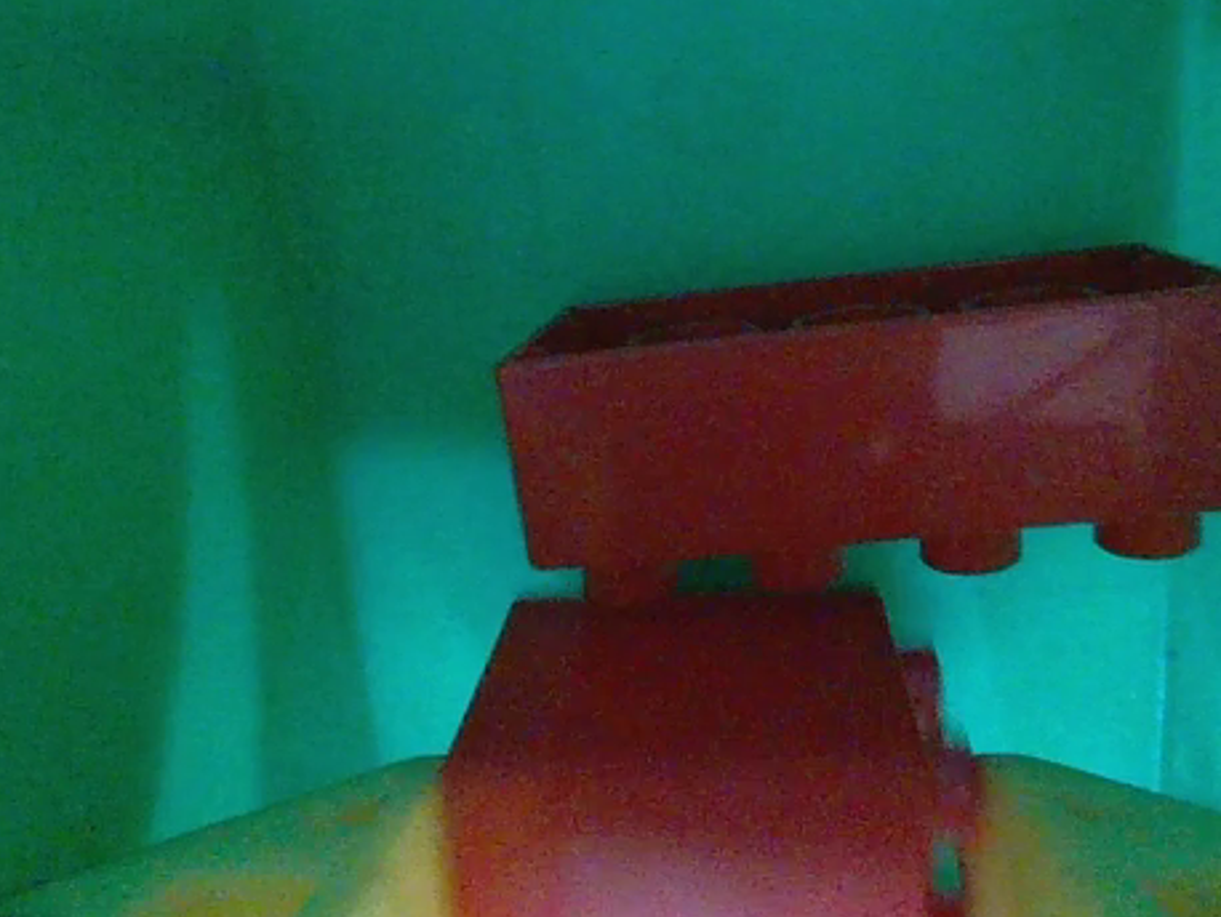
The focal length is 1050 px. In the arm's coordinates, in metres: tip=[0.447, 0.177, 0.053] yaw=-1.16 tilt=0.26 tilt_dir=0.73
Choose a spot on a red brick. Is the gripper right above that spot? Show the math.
Red brick: pixel (673, 755)
Spot straight below the gripper: (717, 808)
Error right in the picture ~ -0.003 m
Error up in the picture ~ 0.009 m
Picture right, in the arm's axes = (cos(yaw), sin(yaw)) = (cos(-1.16), sin(-1.16)) = (0.399, -0.917)
Picture up, in the arm's axes = (-sin(yaw), cos(yaw)) = (0.917, 0.399)
Move = error right * picture right + error up * picture up = -0.003 * (0.399, -0.917) + 0.009 * (0.917, 0.399) = (0.007, 0.006) m
Goal = tip + move = (0.447, 0.177) + (0.007, 0.006) = (0.454, 0.183) m
Length of the move = sqrt(0.007**2 + 0.006**2) = 0.009 m
Lined up (within 0.02 m)? 0.009 < 0.02, so yes
